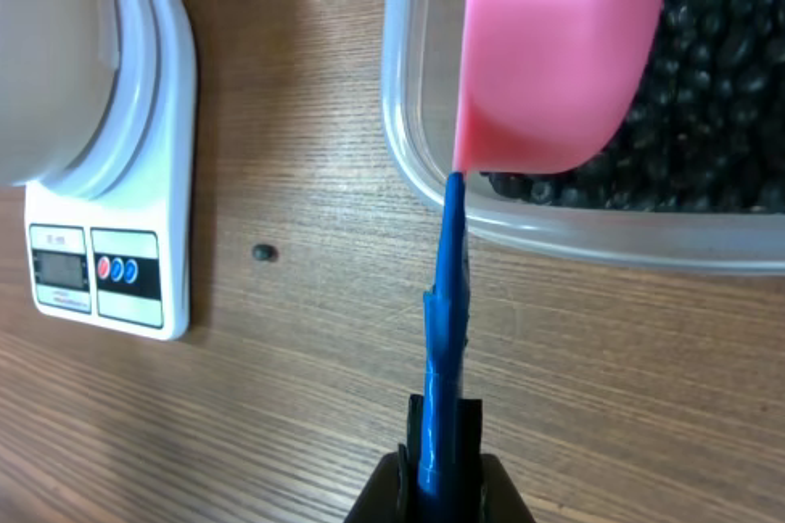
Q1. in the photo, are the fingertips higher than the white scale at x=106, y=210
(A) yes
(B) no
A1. B

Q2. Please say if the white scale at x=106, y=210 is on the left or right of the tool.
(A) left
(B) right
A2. A

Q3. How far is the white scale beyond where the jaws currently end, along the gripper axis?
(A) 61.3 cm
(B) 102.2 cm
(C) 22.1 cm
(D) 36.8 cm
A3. C

